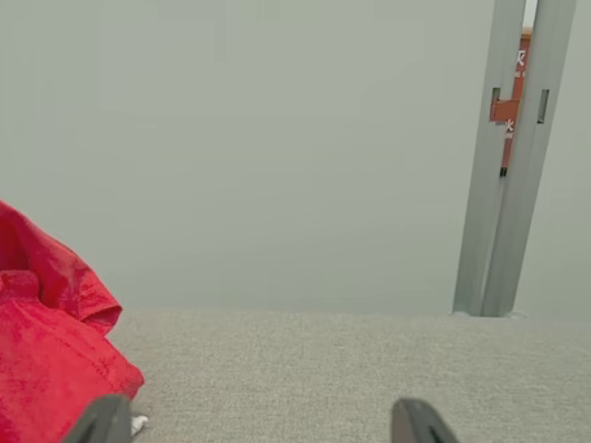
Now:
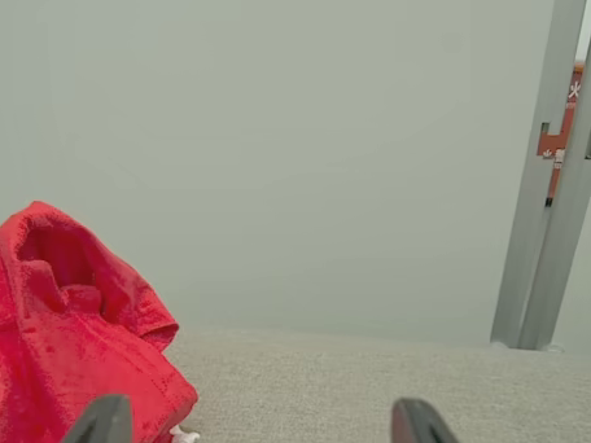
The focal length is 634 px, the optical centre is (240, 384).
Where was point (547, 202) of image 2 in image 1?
[502, 172]
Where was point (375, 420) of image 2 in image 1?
[327, 395]
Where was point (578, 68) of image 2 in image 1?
[526, 34]
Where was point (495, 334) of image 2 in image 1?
[457, 304]
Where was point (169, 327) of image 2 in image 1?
[111, 309]
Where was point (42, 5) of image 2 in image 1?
out of view
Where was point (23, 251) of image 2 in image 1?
out of view
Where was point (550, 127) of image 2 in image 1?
[501, 92]
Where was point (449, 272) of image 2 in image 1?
[407, 245]
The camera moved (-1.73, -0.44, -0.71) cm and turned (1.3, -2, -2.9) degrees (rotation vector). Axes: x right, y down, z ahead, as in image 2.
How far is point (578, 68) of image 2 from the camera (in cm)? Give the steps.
In image 1: (526, 34)
Lens distortion: too large to triangulate
Estimated depth ~ 66.2 cm
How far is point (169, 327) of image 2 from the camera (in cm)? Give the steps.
In image 1: (111, 309)
Lens distortion: small
With the camera's turn undone = (111, 309) rotated by (-1.3, 2, 2.9) degrees = (138, 318)
Shift in x = 138 - 169 = -31 px
Pixels from centre = 138 - 240 = -102 px
Depth = (focal length * move right - pixels from centre * move ahead) / shift = (634 * (-1.73) - (-102) * (-0.71)) / (-31) = (-1096.82 - 72.42) / (-31) = -1169.24 / (-31) = 37.7 cm
